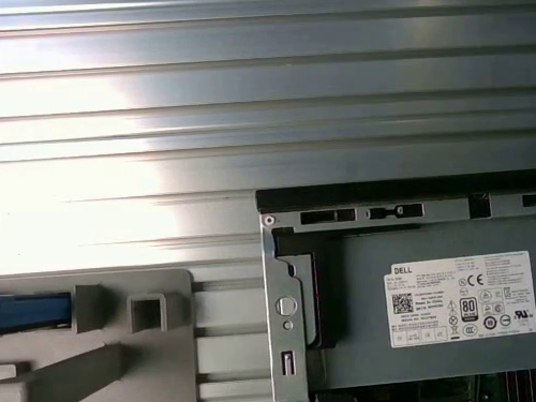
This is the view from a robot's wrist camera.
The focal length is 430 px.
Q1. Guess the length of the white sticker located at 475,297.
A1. 3 inches

